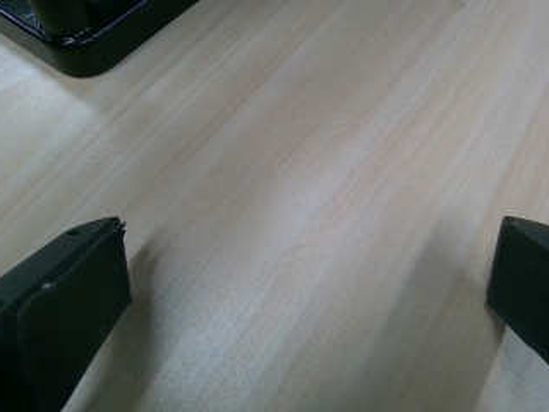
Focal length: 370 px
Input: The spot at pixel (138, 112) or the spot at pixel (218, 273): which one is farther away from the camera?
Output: The spot at pixel (138, 112) lies farther out.
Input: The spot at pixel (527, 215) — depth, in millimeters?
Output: Looks like 109 millimetres.
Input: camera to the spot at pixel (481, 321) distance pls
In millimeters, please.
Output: It's 95 millimetres away.
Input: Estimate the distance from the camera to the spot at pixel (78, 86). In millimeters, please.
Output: Looks like 127 millimetres.
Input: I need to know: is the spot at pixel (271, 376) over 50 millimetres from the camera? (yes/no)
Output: yes
